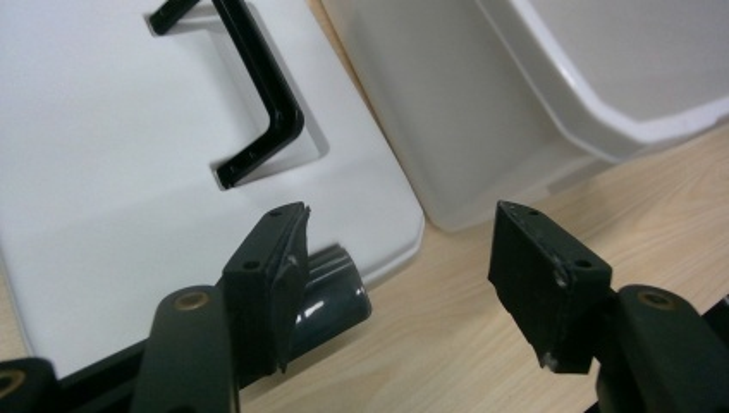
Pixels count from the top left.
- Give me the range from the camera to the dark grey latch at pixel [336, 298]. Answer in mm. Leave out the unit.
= 163
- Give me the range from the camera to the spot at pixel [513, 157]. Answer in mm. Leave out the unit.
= 152
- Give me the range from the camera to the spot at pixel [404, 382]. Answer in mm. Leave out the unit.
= 191
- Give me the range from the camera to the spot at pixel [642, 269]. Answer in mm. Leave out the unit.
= 269
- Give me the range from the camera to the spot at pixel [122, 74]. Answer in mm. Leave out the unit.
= 182
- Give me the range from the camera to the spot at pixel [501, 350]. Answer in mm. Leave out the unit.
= 212
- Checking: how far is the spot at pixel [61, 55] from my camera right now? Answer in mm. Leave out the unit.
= 176
